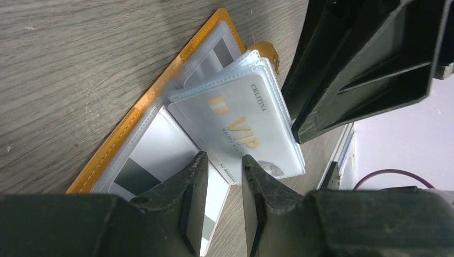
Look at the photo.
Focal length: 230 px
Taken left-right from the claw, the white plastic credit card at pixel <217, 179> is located 5 millimetres left.
